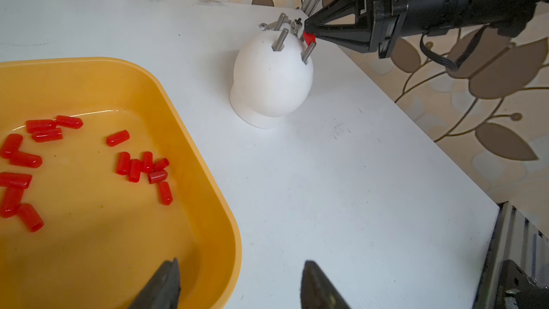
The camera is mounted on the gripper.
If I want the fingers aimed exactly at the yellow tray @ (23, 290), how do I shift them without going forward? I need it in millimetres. Left 160mm and down 82mm
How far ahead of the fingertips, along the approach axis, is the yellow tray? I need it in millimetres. 45mm
